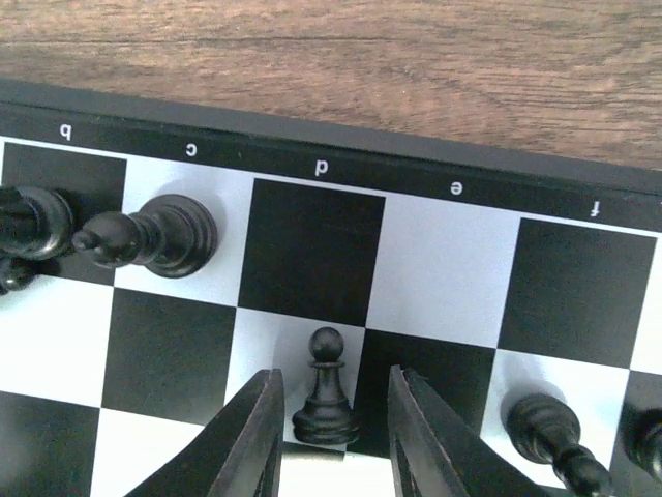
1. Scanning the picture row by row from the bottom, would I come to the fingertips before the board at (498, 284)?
Yes.
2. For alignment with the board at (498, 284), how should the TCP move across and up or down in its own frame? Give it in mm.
Shift 38 millimeters right and 24 millimeters up.
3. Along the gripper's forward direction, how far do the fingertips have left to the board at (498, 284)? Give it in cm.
I'd say 1.1 centimeters.
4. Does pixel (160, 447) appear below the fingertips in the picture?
Yes.
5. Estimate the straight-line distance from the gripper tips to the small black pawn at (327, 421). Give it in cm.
That's about 0.7 centimeters.
